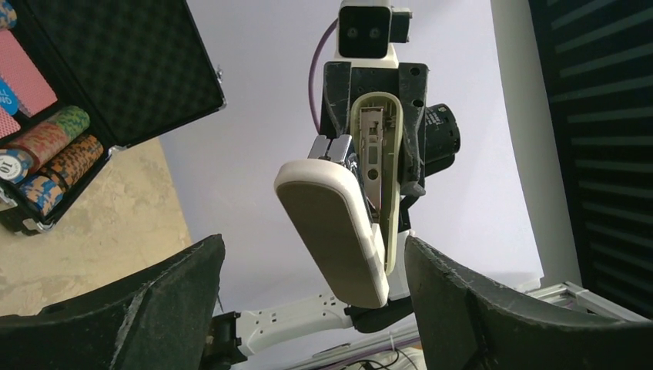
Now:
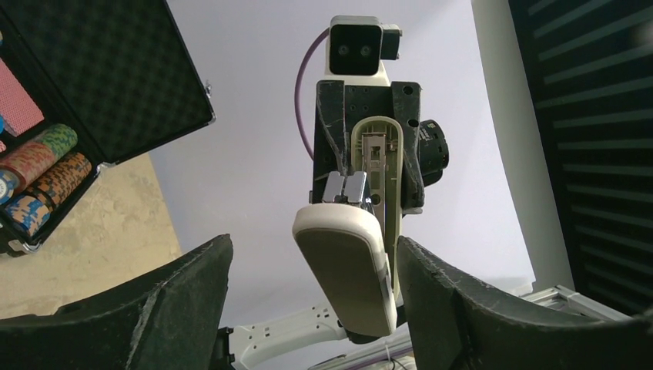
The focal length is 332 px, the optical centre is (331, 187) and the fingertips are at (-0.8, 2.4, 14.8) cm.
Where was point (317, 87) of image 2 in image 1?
[325, 68]
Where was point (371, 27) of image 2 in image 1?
[380, 8]
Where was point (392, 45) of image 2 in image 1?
[401, 27]
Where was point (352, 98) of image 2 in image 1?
[359, 79]
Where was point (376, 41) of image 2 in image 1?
[385, 23]
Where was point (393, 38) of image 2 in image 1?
[402, 21]
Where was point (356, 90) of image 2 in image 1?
[364, 72]
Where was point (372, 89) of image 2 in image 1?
[379, 70]
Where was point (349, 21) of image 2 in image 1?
[359, 3]
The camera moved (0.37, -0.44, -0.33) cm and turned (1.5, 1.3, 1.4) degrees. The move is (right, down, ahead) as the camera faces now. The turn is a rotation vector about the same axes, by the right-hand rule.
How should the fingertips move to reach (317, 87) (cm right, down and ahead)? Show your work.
In image 1: (325, 68)
Lens distortion: small
Without the rotation = (325, 68) rotated by (-1.5, -1.3, -1.4) degrees = (315, 78)
Parallax in y = 78 - 87 = -9 px, too small to triangulate
Depth ≈ 25.2 cm
Right of the camera = (x - centre x) · depth / focal length = (317 - 331) · 25.2 / 332 = -1.1 cm
Down from the camera = (y - centre y) · depth / focal length = (87 - 187) · 25.2 / 332 = -7.6 cm
From the fingertips = (right, down, depth) - fingertips = (-1.1, -7.6, 25.2) - (-0.8, 2.4, 14.8) = (-0.3, -10.0, 10.4) cm
Is that point where the fingertips would close? no
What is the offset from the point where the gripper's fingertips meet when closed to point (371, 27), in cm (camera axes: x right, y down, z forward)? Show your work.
In image 1: (380, 8)
Lens distortion: small
Without the rotation = (380, 8) rotated by (-1.5, -1.3, -1.4) degrees = (368, 19)
Parallax in y = 19 - 27 = -8 px, too small to triangulate
Depth ≈ 25.2 cm
Right of the camera ≈ 3.0 cm
Down from the camera ≈ -12.3 cm
From the fingertips = (right, down, depth) - fingertips = (3.0, -12.3, 25.2) - (-0.8, 2.4, 14.8) = (3.8, -14.7, 10.4) cm
Is that point where the fingertips would close? no
